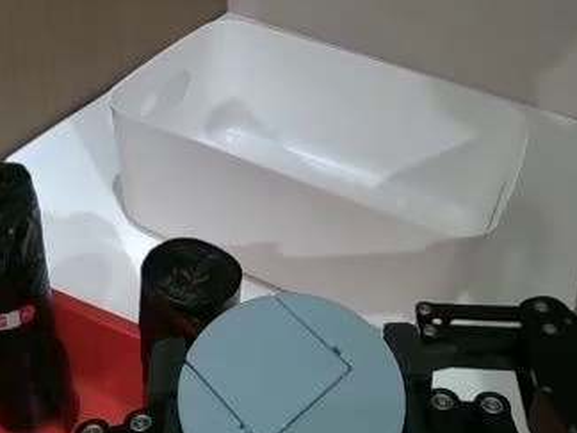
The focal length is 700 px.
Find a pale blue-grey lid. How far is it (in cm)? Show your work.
Location: (289, 396)
Edge pixels: (179, 411), (403, 391)
Apparent size = √((403 − 179)² + (411 − 391)²) = 225 px
Actual size ≈ 5.3 cm
Distance = focal length × actual size / apparent size = 700 × 5.3 / 225 = 16.5 cm
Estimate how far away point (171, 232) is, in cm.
55.0
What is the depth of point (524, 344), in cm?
23.9
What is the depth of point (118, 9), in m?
0.702
